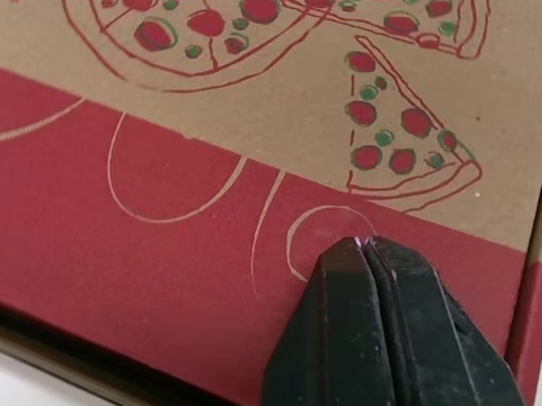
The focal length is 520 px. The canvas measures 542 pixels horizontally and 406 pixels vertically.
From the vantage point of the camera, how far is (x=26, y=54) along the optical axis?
125 mm

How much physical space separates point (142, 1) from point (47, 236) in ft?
0.215

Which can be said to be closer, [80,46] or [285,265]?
[285,265]

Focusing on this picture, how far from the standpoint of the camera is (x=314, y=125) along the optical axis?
113 mm

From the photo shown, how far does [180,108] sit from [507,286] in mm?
78

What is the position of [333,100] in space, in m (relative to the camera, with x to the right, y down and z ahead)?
(0.014, -0.023, 0.116)

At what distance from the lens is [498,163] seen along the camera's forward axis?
10.7 centimetres

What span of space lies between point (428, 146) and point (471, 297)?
34mm

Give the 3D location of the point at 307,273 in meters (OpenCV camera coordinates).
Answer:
(0.007, 0.013, 0.098)

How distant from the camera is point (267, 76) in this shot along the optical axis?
0.120 metres

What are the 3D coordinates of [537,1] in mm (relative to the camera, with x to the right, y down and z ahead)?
(69, -52, 127)

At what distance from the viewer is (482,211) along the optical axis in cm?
10.2

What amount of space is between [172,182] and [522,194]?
0.073 m

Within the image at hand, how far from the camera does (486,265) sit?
0.316ft

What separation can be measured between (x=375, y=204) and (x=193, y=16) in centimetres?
6.7

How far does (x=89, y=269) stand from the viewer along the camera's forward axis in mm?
98

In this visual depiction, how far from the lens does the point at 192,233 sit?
0.102 metres

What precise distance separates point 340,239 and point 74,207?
0.053 m

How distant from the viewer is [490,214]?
101 mm
